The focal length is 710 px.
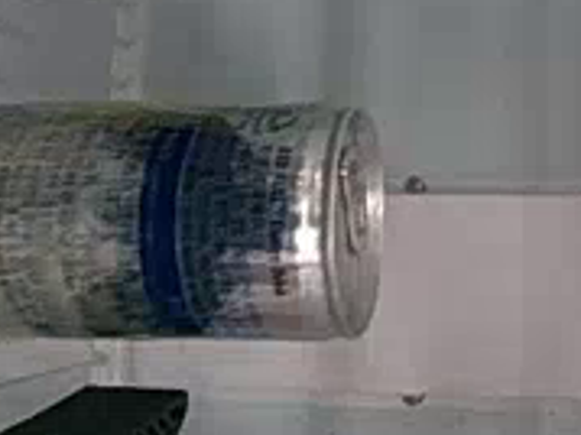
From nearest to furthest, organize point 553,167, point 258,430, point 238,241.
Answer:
point 238,241 < point 553,167 < point 258,430

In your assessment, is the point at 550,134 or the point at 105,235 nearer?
the point at 105,235

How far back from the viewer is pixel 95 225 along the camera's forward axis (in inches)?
5.90

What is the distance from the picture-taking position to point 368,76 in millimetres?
312

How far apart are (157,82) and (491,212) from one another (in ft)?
0.541

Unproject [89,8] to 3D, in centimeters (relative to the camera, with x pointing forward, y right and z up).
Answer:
(33.2, -8.6, 9.3)

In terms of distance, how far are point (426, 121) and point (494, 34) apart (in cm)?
4.9

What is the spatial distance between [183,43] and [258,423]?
17.4 centimetres

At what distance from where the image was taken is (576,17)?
28.2 centimetres

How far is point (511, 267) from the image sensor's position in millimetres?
280

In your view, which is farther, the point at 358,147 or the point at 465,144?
the point at 465,144

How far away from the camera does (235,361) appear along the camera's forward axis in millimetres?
314

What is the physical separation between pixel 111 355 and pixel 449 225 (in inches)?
6.10

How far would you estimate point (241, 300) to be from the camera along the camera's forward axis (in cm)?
14.7

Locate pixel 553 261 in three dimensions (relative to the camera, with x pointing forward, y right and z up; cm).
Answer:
(27.5, 10.7, -1.8)

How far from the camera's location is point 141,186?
14.7 centimetres

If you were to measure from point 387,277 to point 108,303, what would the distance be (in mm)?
162

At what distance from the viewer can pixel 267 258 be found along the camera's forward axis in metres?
0.142

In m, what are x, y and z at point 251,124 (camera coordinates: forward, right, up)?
(0.150, -0.007, 0.019)

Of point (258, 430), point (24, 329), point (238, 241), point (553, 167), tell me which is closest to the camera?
point (238, 241)

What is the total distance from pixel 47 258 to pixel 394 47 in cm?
19.9

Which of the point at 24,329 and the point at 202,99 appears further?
the point at 202,99

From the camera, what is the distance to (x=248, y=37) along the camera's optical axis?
0.330 m
